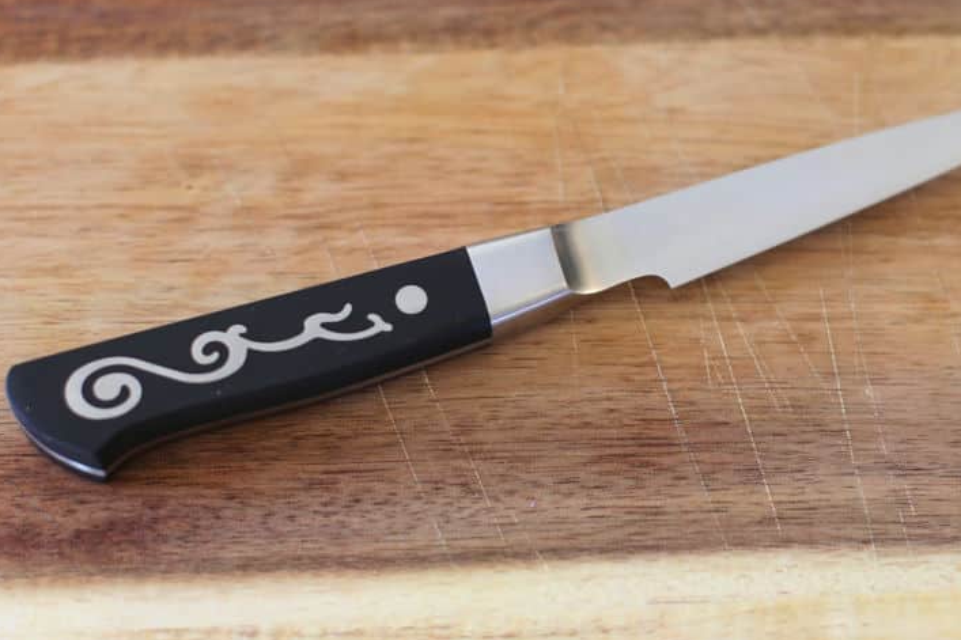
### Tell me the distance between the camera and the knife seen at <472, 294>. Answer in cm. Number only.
35.6

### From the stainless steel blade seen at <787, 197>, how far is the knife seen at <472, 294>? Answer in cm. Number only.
7.1

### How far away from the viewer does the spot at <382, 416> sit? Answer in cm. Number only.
35.9

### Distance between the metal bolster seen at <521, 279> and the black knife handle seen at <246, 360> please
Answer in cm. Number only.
5.6

